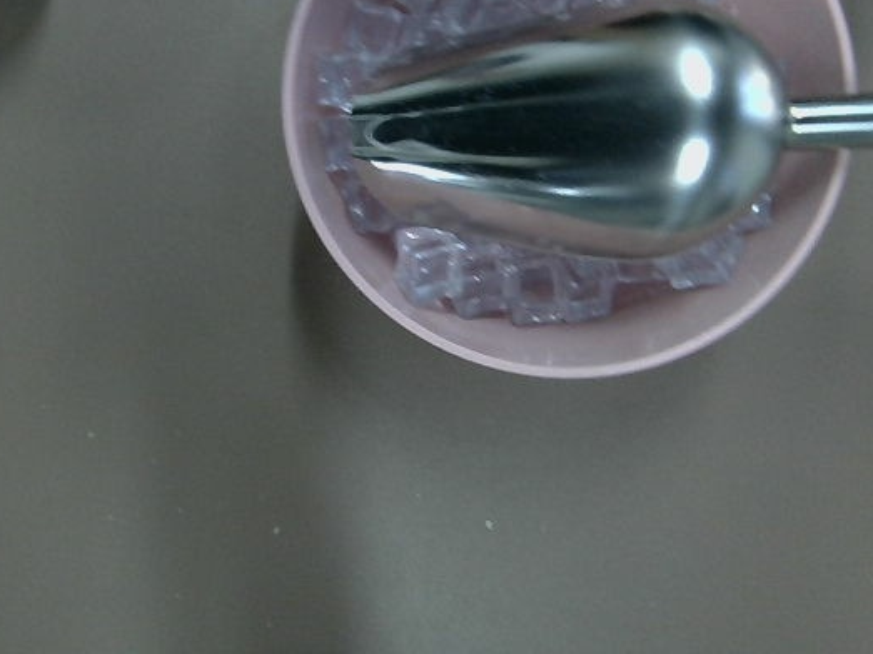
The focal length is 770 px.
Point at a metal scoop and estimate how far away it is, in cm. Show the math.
Position in the image: (625, 137)
Edges: (372, 188), (820, 100)
Size in the image = √((820 − 372)² + (188 − 100)²) = 457 px
Real size ≈ 15.5 cm
Distance from the camera = focal length × real size ÷ size in the image = 770 × 15.5 ÷ 457 = 26.1 cm
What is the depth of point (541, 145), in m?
0.26
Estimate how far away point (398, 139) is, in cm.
27.5
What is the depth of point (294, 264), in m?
0.36
